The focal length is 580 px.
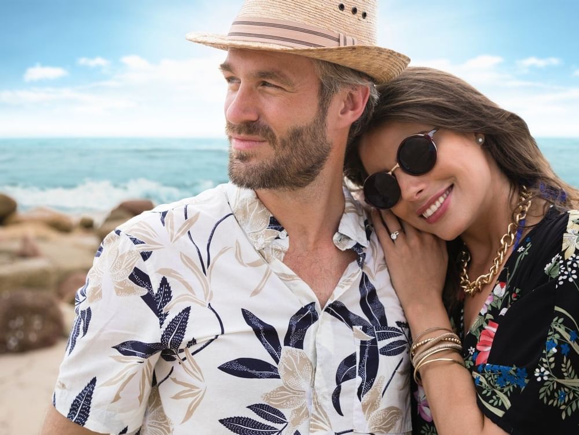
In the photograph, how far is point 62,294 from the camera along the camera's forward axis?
9211 millimetres

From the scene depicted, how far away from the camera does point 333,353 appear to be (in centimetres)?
193

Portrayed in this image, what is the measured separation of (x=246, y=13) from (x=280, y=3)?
5.4 inches

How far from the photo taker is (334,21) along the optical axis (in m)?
2.05

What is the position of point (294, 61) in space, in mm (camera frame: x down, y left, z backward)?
(-547, -17, -2051)

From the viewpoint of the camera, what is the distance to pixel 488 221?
2184 mm

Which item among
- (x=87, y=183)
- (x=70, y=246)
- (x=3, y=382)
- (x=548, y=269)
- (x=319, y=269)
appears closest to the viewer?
(x=548, y=269)

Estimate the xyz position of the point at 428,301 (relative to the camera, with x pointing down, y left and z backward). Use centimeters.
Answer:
(31, -51, -214)

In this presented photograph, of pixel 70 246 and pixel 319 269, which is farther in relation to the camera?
pixel 70 246

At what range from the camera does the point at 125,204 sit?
11.4 m

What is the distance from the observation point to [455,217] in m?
2.12

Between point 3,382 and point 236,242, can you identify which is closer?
point 236,242

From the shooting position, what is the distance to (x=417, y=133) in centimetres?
216

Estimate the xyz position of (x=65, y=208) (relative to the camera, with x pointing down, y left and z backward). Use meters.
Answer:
(-0.25, 6.30, -16.39)

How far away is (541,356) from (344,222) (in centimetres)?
87

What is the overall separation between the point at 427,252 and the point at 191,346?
1003 millimetres

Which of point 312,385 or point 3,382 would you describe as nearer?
point 312,385

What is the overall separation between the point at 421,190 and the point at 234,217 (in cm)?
69

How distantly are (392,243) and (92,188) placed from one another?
1638 centimetres

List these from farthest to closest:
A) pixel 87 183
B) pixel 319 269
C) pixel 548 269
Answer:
pixel 87 183
pixel 319 269
pixel 548 269

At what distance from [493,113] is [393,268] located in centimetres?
70

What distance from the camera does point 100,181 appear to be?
18031 mm

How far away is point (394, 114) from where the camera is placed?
2.20 m
